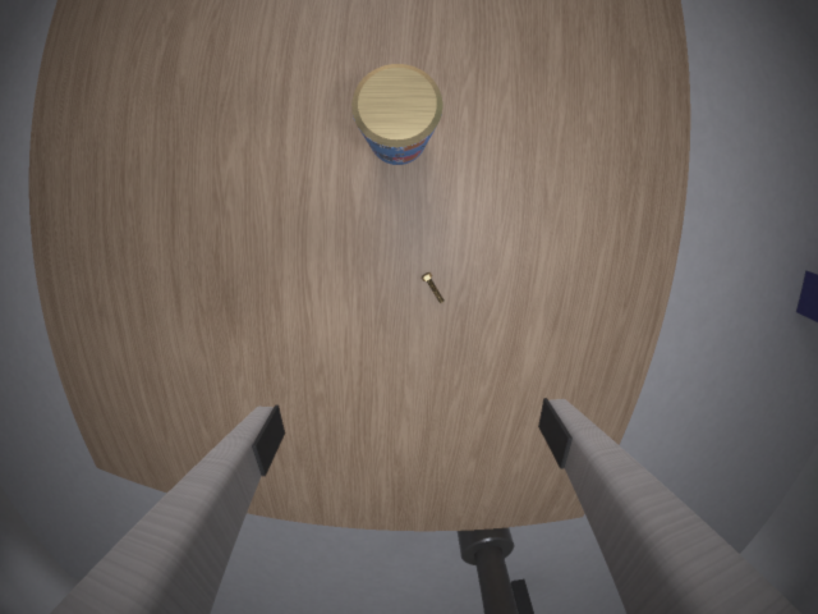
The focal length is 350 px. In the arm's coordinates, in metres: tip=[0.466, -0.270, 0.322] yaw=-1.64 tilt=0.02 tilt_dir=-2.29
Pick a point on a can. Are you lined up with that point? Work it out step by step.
Can: pixel (396, 111)
Spot straight below the gripper: (402, 259)
Error right in the picture ≈ -0.002 m
Error up in the picture ≈ 0.112 m
Picture right, in the arm's axes = (cos(yaw), sin(yaw)) = (cos(-1.64), sin(-1.64)) = (-0.069, -0.998)
Picture up, in the arm's axes = (-sin(yaw), cos(yaw)) = (0.998, -0.069)
Move = error right × picture right + error up × picture up = -0.002 × (-0.069, -0.998) + 0.112 × (0.998, -0.069) = (0.112, -0.006) m
Target = tip + move = (0.466, -0.270) + (0.112, -0.006) = (0.578, -0.276) m
Distance to move = √(0.112² + (-0.006)²) = 0.112 m
Lined up (within 0.02 m)? 0.112 ≥ 0.02, so no
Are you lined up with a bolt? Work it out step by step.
Bolt: pixel (432, 285)
Spot straight below the gripper: (402, 259)
Error right in the picture ≈ 0.029 m
Error up in the picture ≈ -0.025 m
Picture right, in the arm's axes = (cos(yaw), sin(yaw)) = (cos(-1.64), sin(-1.64)) = (-0.069, -0.998)
Picture up, in the arm's axes = (-sin(yaw), cos(yaw)) = (0.998, -0.069)
Move = error right × picture right + error up × picture up = 0.029 × (-0.069, -0.998) + (-0.025) × (0.998, -0.069) = (-0.027, -0.027) m
Target = tip + move = (0.466, -0.270) + (-0.027, -0.027) = (0.439, -0.297) m
Distance to move = √((-0.027)² + (-0.027)²) = 0.038 m
Lined up (within 0.02 m)? 0.038 ≥ 0.02, so no
